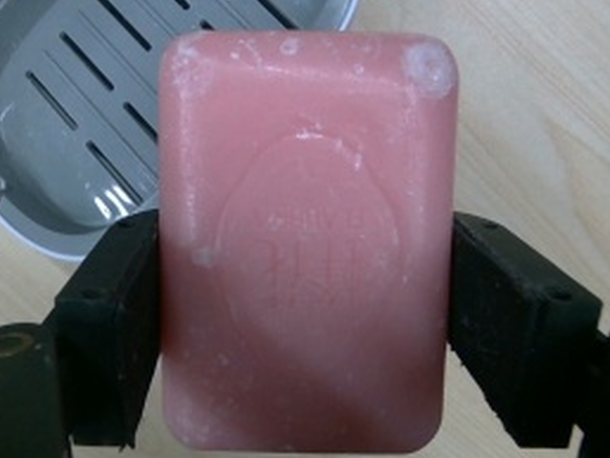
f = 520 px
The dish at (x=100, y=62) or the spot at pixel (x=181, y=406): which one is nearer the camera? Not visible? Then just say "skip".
spot at pixel (x=181, y=406)

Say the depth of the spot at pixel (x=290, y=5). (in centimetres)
14.1

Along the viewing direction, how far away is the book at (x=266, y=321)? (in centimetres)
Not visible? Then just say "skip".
skip

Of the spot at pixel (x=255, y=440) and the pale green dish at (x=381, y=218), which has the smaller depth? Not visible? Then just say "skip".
skip

